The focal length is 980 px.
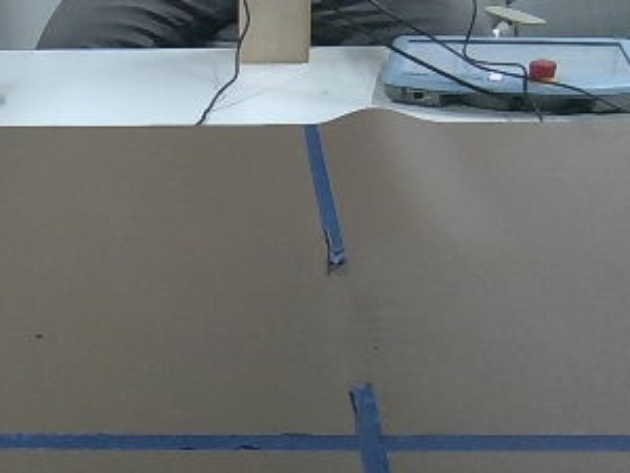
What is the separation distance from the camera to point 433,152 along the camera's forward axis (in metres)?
0.686

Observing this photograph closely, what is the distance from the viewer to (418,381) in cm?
41.5

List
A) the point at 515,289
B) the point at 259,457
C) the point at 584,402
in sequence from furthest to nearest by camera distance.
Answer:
the point at 515,289 > the point at 584,402 > the point at 259,457

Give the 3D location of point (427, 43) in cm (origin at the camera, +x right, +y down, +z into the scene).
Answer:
(14.3, -24.8, 130.3)

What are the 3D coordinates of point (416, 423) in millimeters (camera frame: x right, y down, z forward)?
(40, 74, 387)

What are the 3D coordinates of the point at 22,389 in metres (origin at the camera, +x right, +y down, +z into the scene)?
(-0.123, 0.064, 0.399)

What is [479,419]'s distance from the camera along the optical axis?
0.392m

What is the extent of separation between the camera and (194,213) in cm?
57.8

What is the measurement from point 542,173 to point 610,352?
22.6cm

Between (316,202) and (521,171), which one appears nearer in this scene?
(316,202)

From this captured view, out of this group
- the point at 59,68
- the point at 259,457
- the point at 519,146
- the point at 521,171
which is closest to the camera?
the point at 259,457

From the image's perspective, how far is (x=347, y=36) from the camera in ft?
5.100

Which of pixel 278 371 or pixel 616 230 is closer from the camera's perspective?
pixel 278 371

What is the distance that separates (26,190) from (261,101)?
57.8cm

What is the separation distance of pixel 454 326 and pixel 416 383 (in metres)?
0.054

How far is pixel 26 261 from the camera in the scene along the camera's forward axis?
0.512 meters

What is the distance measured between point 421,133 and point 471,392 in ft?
1.105

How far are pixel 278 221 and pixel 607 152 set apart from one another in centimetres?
25.3

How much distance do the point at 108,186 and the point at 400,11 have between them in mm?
974

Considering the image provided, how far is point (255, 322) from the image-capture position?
459 mm

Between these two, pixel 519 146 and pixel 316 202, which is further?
pixel 519 146

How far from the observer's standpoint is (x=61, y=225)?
0.557m

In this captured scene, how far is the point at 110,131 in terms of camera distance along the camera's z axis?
719 millimetres
